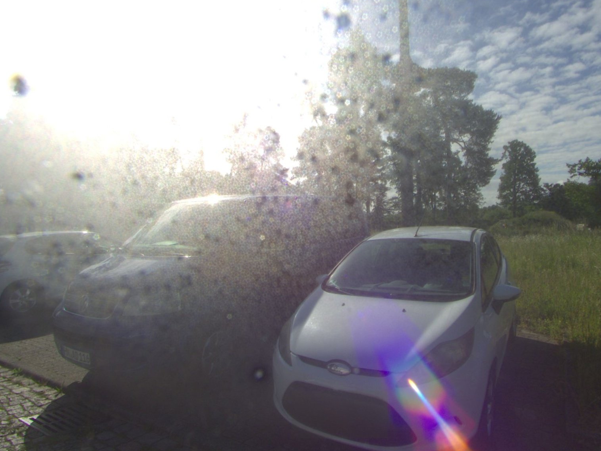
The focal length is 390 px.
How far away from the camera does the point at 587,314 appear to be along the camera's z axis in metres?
4.91

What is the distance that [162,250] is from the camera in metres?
3.89

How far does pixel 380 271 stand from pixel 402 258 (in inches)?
14.2

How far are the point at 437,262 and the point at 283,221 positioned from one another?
216 centimetres

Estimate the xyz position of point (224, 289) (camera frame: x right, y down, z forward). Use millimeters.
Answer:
(-753, 609, 3897)

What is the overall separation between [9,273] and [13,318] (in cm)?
78

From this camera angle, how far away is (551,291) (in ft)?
20.2

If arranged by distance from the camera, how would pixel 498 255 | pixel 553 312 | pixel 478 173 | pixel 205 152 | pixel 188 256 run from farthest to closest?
pixel 478 173
pixel 205 152
pixel 553 312
pixel 498 255
pixel 188 256

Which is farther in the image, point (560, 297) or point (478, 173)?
point (478, 173)

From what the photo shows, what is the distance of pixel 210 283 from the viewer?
3782 millimetres

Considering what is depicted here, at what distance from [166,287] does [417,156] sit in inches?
1846

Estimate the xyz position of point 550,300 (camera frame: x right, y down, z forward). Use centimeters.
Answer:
(376, 109, 567)

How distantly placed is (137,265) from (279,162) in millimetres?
59883

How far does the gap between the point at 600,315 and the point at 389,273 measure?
2666mm

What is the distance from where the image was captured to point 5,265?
7.13 meters

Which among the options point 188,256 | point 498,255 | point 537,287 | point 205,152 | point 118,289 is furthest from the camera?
point 205,152

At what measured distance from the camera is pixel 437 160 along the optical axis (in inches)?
1677

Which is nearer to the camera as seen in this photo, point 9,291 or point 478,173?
point 9,291

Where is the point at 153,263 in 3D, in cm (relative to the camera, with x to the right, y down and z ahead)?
(-141, 35, 383)

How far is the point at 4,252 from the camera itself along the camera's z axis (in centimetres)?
710

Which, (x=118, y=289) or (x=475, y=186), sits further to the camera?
(x=475, y=186)

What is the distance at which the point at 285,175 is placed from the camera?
199 ft

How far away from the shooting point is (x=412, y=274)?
15.0ft
